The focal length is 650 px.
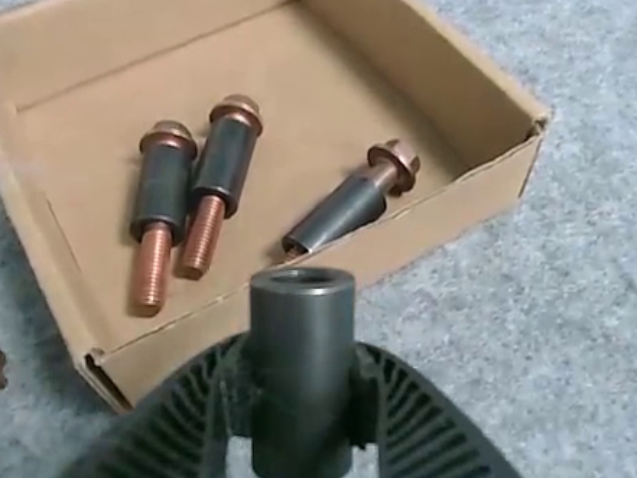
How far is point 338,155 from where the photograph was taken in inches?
9.58

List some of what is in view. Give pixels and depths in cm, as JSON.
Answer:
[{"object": "cardboard box", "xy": [473, 195], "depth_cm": 20.2}, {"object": "upright black sleeve", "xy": [299, 316], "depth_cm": 11.0}]

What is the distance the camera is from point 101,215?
0.233 m

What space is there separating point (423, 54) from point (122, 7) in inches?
4.81

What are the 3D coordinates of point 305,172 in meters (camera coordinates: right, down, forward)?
(-0.005, -0.025, 0.239)

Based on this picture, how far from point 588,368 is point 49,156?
20.4 cm

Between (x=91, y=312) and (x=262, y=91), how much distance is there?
0.120 metres

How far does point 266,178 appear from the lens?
0.784ft

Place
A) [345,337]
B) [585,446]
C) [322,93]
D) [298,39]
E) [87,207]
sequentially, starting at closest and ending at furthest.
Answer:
[345,337] < [585,446] < [87,207] < [322,93] < [298,39]

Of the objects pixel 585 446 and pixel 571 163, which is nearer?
pixel 585 446

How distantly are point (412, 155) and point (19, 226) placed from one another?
0.123 metres

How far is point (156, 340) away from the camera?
0.546 ft

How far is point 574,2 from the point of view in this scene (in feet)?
0.975

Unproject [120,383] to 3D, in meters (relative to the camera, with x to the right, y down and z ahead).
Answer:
(-0.051, 0.038, 0.172)

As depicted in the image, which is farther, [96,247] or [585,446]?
[96,247]

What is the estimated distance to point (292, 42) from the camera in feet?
0.933

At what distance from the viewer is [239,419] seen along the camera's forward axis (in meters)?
0.113

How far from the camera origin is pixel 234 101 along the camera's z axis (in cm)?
24.1
